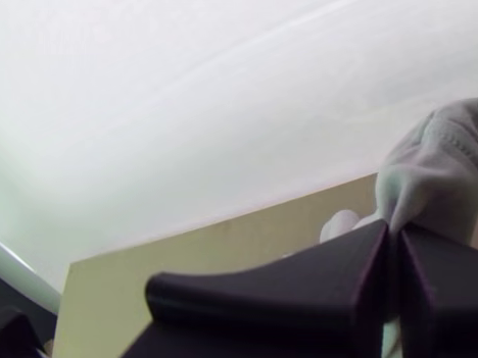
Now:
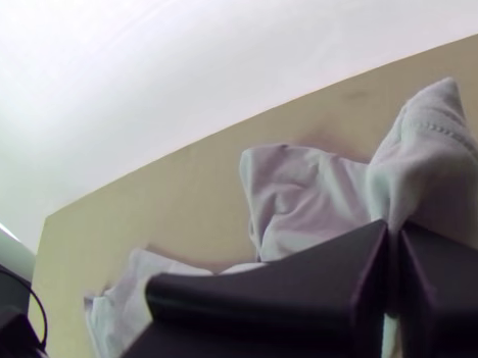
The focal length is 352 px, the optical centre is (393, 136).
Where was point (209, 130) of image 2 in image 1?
[248, 202]
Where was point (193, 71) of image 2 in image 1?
[232, 149]
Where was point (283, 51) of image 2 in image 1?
[328, 133]
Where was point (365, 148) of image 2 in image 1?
hidden
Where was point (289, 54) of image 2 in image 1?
[335, 136]
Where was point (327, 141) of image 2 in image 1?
hidden
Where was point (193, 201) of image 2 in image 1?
hidden
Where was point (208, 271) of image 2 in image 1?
hidden
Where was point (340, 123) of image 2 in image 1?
hidden
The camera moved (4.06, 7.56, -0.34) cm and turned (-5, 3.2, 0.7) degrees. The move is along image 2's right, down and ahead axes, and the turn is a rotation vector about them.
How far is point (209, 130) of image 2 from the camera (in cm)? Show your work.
Same point in image 1: (248, 202)
Lens distortion: too large to triangulate
Depth by eye ≈ 52.7 cm
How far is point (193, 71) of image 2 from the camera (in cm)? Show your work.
Same point in image 1: (232, 149)
Lens distortion: too large to triangulate
Depth by eye ≈ 44.7 cm
